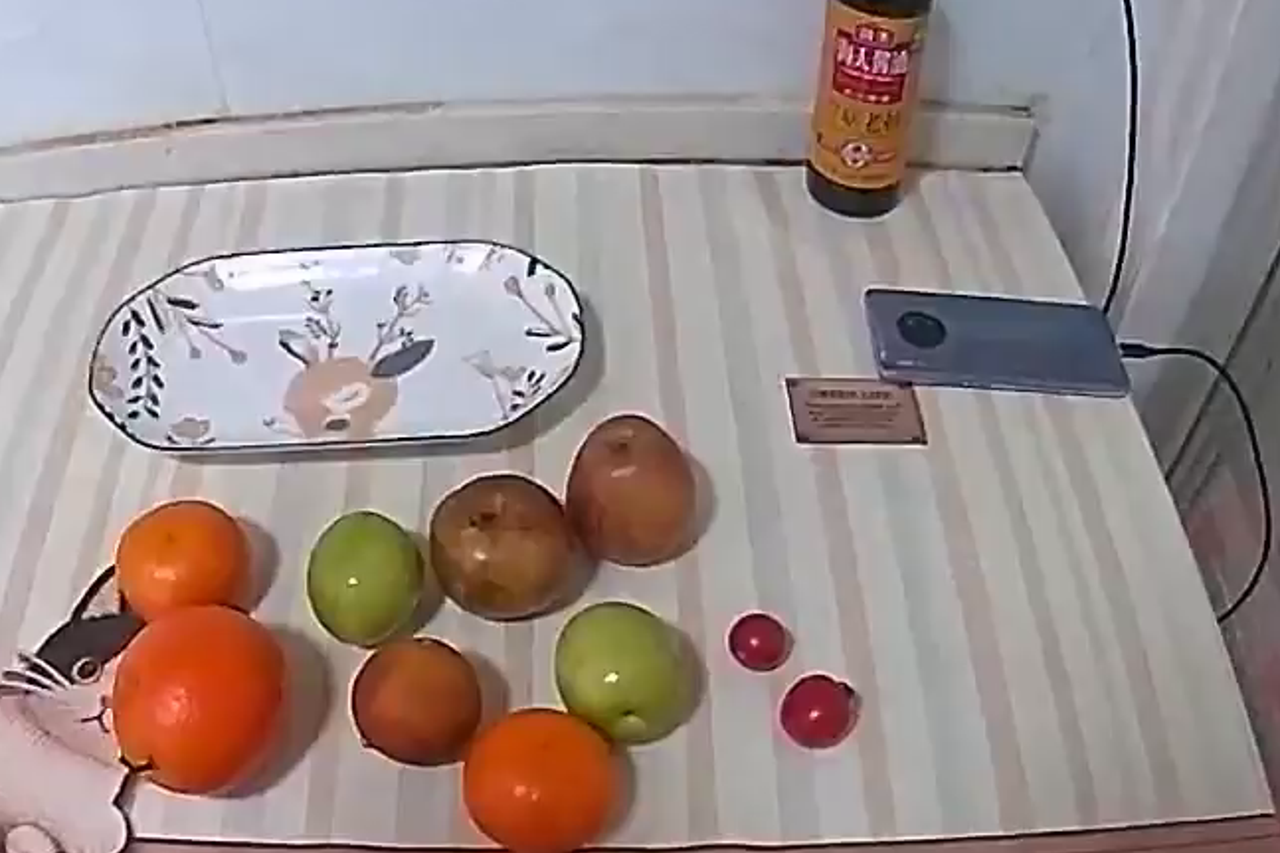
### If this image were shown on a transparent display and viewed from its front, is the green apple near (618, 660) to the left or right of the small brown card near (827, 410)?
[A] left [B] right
[A] left

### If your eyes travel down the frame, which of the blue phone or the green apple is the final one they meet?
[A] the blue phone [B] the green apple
[B] the green apple

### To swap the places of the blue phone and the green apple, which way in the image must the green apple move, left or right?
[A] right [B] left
[A] right

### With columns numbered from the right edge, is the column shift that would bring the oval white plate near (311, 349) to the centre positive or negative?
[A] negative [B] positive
[A] negative

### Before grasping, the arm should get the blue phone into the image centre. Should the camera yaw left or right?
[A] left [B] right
[B] right

